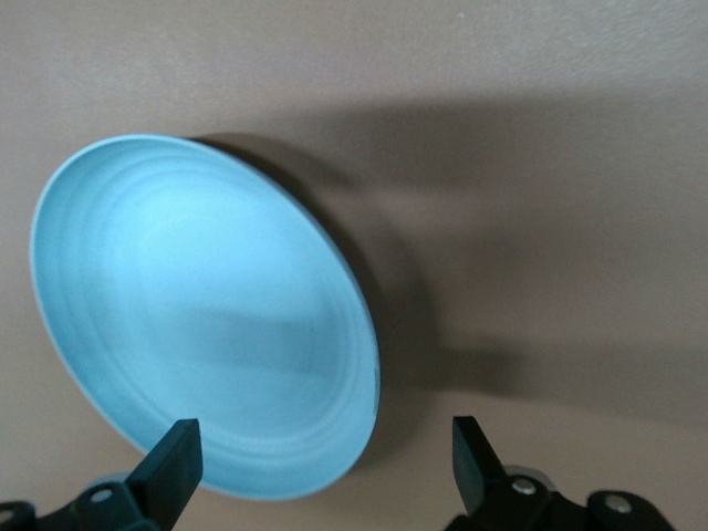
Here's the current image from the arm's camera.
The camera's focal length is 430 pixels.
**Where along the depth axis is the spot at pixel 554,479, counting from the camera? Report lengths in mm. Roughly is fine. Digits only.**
198

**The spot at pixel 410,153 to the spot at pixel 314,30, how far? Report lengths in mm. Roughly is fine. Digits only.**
59

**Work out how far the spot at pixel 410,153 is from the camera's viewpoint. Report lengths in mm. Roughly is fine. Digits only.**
166

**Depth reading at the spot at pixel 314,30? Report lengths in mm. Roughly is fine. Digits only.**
162

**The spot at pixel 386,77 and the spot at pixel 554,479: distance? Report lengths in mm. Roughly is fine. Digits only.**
192

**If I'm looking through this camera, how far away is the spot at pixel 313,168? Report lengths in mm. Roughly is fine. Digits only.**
183

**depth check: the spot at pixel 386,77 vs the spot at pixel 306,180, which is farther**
spot at pixel 306,180

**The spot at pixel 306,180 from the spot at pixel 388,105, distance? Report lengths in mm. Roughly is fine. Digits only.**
47

